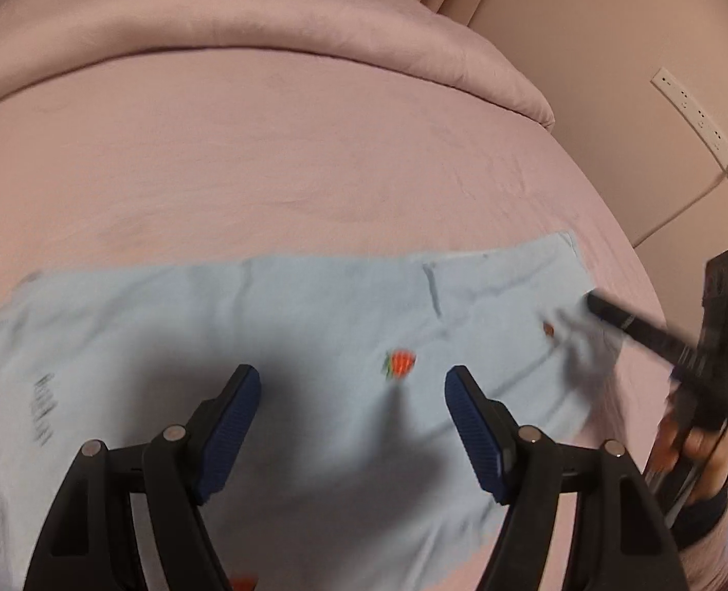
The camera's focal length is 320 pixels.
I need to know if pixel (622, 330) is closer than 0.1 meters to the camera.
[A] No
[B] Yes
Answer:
A
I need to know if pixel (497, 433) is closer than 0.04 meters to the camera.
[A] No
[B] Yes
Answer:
A
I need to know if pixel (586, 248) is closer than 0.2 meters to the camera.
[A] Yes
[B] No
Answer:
B
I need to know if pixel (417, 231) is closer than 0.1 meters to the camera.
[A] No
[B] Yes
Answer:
A
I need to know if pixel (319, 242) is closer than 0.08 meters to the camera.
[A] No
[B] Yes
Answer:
A
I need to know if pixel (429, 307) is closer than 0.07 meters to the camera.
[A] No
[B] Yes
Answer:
A
